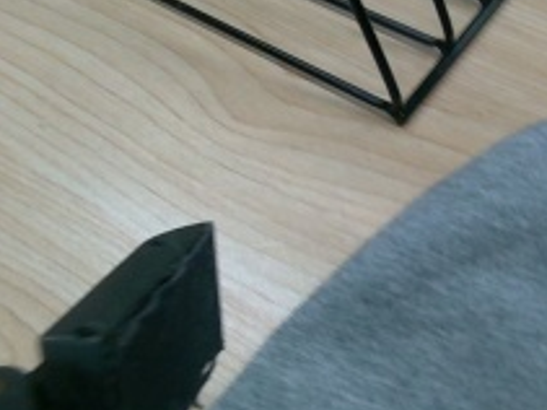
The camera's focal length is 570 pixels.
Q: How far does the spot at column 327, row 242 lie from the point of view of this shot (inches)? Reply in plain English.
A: It's about 6.3 inches away.
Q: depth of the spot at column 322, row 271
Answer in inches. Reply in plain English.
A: Around 6.1 inches.
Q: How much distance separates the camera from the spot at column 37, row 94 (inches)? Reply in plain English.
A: About 8.1 inches.
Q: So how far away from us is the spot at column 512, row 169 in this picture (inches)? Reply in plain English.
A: It's roughly 5.8 inches from the lens.
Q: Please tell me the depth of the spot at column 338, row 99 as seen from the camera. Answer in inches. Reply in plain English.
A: Close to 7.3 inches.
